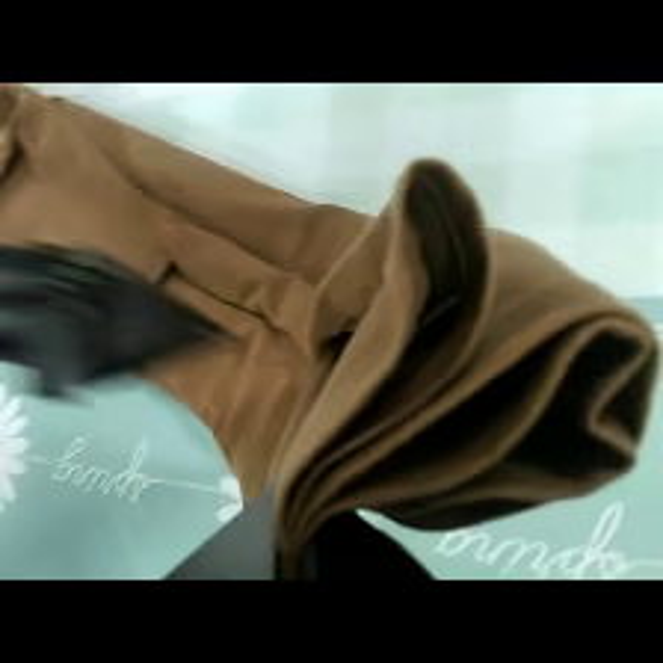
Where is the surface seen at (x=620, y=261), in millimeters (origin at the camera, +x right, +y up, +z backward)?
(171, 55, -349)

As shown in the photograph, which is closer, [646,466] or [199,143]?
[646,466]

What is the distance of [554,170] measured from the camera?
0.37m

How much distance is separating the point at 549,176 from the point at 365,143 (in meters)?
0.12

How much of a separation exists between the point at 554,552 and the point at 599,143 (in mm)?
216

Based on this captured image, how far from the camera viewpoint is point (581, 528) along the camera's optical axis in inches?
13.73

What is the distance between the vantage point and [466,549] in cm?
37.6

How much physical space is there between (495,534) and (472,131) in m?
0.23

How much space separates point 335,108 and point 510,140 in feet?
0.39

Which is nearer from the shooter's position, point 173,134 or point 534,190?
point 534,190

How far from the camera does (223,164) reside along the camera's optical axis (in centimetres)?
48.5

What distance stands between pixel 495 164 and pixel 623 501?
0.20 metres

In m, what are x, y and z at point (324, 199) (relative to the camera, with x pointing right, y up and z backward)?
(0.024, 0.110, -0.441)

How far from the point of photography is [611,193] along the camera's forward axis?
0.35m

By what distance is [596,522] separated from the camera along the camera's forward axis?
0.35 m

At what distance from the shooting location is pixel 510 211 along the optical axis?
38.0 centimetres

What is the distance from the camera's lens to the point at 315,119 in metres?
0.45

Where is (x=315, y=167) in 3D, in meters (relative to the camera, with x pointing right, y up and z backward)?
(0.018, 0.133, -0.448)

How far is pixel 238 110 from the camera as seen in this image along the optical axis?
0.48 meters
